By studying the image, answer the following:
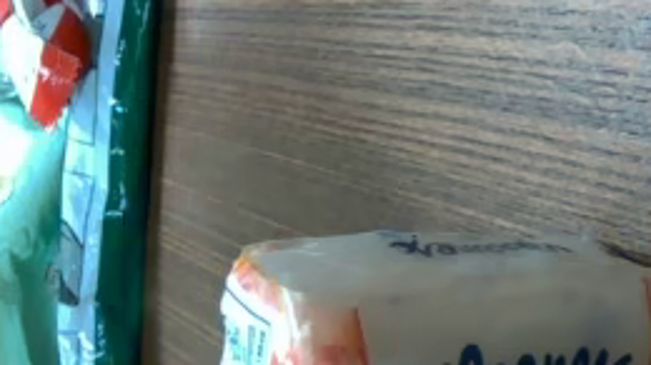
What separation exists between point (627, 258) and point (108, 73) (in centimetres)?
15.3

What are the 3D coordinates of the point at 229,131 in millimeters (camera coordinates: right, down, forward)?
(-22, -12, 198)

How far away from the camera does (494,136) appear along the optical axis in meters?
0.128

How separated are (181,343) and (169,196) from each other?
0.041 m

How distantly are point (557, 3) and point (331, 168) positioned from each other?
6.1 cm

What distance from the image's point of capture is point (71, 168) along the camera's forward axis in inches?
9.08

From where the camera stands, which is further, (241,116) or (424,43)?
(241,116)

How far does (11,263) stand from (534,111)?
17.3cm

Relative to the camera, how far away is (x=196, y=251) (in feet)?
0.706

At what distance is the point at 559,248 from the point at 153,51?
5.55 inches

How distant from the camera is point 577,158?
0.378ft

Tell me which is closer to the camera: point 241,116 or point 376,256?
point 376,256

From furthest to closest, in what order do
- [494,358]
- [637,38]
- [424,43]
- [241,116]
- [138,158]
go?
1. [138,158]
2. [241,116]
3. [424,43]
4. [637,38]
5. [494,358]

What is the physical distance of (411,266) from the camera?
0.086 meters

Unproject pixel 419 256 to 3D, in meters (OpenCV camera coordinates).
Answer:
(0.011, 0.008, 0.090)

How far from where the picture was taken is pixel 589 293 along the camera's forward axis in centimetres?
8.6

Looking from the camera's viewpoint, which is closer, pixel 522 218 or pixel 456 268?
pixel 456 268

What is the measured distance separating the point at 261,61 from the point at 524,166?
0.259ft

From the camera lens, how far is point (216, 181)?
204 mm

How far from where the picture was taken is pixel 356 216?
158 millimetres

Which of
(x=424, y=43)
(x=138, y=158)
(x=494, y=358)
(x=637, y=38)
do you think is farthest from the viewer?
(x=138, y=158)

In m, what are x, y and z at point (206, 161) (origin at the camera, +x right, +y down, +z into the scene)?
(-0.029, -0.005, 0.208)

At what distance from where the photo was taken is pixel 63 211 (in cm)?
23.3
